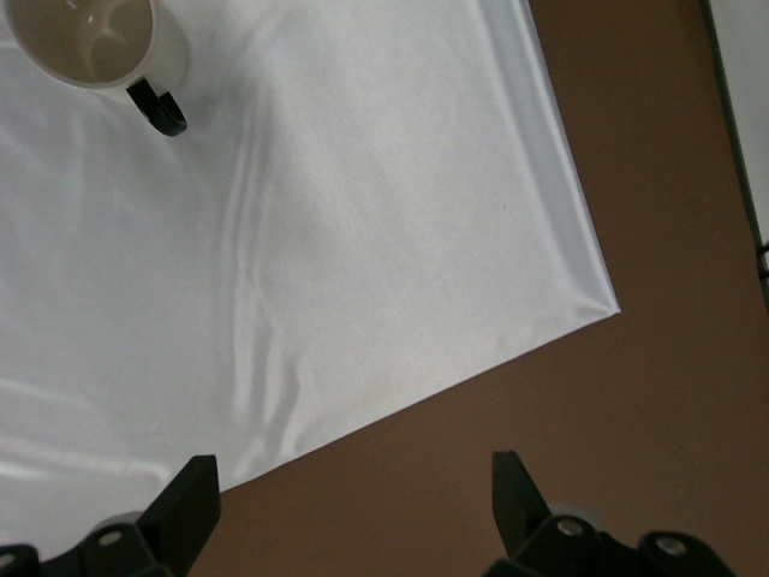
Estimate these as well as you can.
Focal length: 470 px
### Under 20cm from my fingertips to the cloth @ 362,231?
No

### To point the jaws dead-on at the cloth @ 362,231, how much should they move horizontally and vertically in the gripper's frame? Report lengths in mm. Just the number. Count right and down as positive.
[-10, -83]

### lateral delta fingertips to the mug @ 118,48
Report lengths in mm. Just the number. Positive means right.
-207

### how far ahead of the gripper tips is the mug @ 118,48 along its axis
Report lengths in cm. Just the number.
24.3

